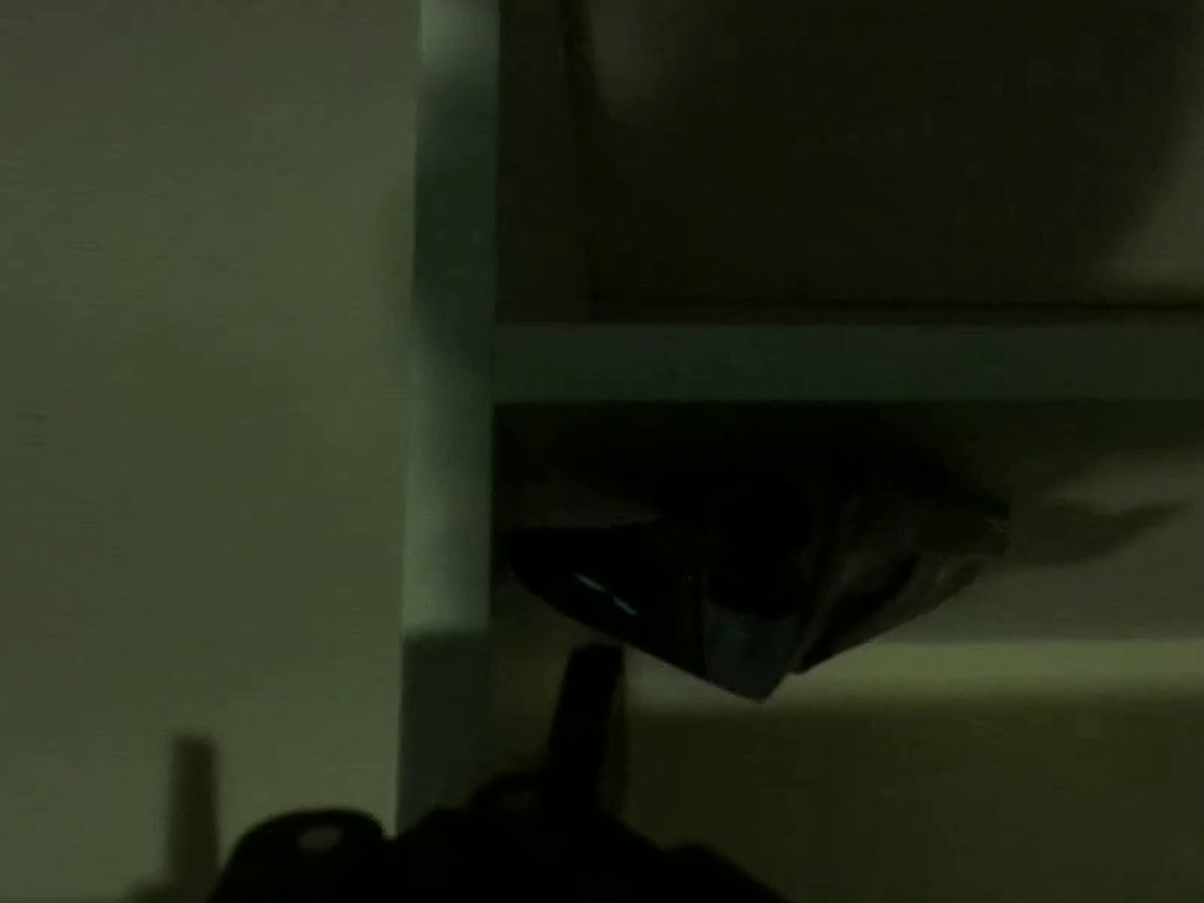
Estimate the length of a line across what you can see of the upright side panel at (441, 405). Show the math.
Physical size ≈ 1.3 cm
Edges: (408, 405), (493, 407)
Size in the image = √((493 − 408)² + (407 − 405)²) = 85 px
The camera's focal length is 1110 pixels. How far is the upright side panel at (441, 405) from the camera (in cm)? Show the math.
Depth = focal length × physical size / size in the image = 1110 × 1.3 / 85 = 17.0 cm
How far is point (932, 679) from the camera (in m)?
0.55
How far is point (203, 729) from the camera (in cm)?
54.4
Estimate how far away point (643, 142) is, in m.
0.44
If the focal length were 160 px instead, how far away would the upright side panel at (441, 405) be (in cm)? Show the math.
Depth = focal length × physical size / size in the image = 160 × 1.3 / 85 = 2.4 cm
